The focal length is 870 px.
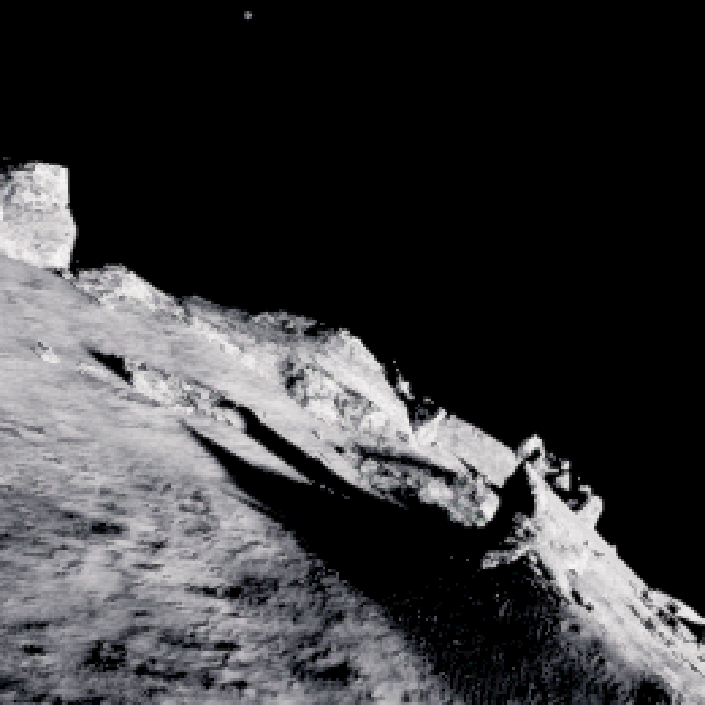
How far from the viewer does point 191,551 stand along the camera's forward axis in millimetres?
19907

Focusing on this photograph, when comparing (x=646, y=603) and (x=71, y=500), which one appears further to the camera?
(x=646, y=603)

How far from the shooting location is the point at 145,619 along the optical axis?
14663 mm

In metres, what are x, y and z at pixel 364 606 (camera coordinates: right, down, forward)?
(0.24, 6.29, 21.00)

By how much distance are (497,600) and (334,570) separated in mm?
4454

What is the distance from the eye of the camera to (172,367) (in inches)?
1441

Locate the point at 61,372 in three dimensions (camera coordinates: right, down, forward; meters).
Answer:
(-9.66, 0.76, 27.79)

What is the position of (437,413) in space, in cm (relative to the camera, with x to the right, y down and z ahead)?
(489, 387, 5233)

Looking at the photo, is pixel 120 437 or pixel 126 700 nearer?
pixel 126 700

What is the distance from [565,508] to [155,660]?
2537 inches

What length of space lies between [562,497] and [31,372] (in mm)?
63412

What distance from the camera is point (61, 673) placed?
1114cm

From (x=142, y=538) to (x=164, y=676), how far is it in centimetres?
659

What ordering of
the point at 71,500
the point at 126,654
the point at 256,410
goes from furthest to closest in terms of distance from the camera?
1. the point at 256,410
2. the point at 71,500
3. the point at 126,654

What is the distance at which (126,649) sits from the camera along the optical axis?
1308 centimetres

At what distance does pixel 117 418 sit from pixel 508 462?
4657cm

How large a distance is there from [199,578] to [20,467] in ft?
16.0

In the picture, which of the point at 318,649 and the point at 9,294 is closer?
the point at 318,649

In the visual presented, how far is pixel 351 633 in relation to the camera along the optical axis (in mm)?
18817

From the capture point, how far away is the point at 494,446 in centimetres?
7244

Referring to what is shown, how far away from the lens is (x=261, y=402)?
40.0m

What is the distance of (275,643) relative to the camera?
54.9ft

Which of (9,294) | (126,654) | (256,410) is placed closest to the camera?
(126,654)
